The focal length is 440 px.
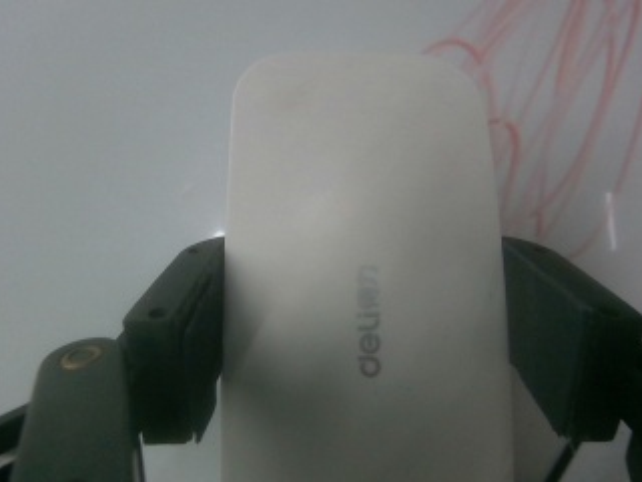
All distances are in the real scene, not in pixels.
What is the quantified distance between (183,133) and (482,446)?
0.367ft

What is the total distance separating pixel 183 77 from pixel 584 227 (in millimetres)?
128

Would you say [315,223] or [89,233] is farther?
[89,233]

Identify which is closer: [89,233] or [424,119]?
[424,119]

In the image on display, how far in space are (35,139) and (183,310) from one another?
9.5 centimetres

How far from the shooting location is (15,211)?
12.5 centimetres

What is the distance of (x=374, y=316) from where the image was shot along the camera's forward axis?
90mm

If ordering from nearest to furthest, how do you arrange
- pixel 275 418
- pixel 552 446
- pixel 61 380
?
pixel 61 380
pixel 275 418
pixel 552 446

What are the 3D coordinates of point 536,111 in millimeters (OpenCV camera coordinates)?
(66, -40, 133)

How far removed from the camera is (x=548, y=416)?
7.6 cm

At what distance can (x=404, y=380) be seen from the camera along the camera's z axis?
0.087 m

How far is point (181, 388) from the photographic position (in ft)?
0.229

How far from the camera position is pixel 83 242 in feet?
0.405

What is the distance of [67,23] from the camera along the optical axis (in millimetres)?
134

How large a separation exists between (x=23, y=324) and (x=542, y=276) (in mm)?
130

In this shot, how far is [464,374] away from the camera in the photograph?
88 millimetres

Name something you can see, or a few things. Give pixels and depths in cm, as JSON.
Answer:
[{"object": "scribble", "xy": [556, 121], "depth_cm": 13.3}, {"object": "eraser", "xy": [368, 282], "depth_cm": 9.1}]

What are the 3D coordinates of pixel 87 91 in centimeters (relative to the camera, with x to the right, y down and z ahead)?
(-7.1, -4.5, 13.1)
